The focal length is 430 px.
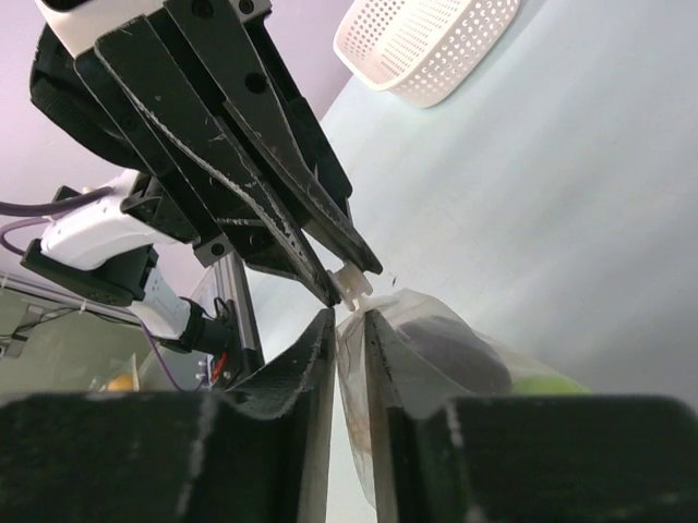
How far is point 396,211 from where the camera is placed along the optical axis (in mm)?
589

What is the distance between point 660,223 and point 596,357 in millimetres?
115

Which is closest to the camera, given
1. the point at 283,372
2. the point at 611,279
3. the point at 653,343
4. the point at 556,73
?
the point at 283,372

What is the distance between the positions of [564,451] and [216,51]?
17.0 cm

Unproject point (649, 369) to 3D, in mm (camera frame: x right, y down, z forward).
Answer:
(207, 74, 296)

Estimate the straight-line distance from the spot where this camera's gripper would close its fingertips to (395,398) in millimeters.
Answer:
77

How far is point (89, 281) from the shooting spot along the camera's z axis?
1.509ft

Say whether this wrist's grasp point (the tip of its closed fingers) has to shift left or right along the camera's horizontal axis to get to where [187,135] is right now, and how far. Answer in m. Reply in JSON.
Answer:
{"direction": "left", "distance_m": 0.060}

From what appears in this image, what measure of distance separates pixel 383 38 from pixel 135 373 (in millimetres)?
1046

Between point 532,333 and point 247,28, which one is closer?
point 247,28

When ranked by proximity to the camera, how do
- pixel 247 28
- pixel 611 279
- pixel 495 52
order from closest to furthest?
pixel 247 28 → pixel 611 279 → pixel 495 52

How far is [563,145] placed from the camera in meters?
0.422

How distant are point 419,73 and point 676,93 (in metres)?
0.289

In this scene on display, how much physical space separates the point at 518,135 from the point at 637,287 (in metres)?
0.223

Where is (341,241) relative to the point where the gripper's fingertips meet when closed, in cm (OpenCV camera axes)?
(-0.3, -2.5, 0.3)

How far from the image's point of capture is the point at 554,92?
0.457m

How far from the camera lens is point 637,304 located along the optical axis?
0.317 metres

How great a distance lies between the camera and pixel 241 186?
0.152 m

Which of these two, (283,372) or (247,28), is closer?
(283,372)

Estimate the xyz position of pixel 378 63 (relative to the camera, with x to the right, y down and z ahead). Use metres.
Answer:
(0.046, -0.371, 0.784)

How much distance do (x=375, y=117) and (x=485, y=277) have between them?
422 millimetres

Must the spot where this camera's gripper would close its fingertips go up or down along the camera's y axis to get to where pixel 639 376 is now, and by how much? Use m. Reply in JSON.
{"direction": "down", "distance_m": 0.062}

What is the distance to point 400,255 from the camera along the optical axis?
54.7 cm

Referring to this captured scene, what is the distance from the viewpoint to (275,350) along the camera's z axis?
0.694 meters

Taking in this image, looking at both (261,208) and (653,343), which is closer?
(261,208)

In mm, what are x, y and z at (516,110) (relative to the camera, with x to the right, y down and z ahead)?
(188, -179, 490)

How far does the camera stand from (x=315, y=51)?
86.6 cm
